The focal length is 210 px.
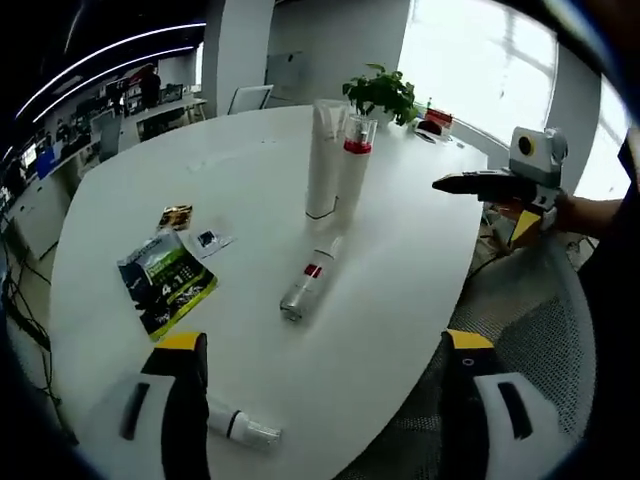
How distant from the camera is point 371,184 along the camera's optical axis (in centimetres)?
45.6

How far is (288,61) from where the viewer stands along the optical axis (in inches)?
95.08

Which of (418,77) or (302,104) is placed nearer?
(418,77)

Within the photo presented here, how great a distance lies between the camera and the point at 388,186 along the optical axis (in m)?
0.46

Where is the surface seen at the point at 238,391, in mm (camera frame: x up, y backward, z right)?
(-143, -148, -81)

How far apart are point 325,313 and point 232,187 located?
0.30 m

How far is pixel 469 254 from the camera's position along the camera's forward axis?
328 mm

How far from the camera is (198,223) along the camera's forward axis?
300mm

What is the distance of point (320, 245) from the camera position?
300 mm

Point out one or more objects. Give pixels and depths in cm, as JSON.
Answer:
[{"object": "white desk", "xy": [400, 259], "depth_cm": 30.0}, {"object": "white tube", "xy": [324, 160], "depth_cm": 23.2}]

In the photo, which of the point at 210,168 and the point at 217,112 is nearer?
the point at 210,168

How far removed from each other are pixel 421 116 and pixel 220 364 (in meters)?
1.52

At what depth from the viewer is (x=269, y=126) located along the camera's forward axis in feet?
2.38

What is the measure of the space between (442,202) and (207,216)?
50.5 cm

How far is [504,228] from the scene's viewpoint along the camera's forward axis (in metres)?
1.12

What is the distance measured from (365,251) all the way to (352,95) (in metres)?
0.94

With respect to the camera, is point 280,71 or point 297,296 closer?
point 297,296

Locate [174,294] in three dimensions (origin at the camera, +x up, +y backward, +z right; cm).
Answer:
(-6.8, -20.4, -18.4)
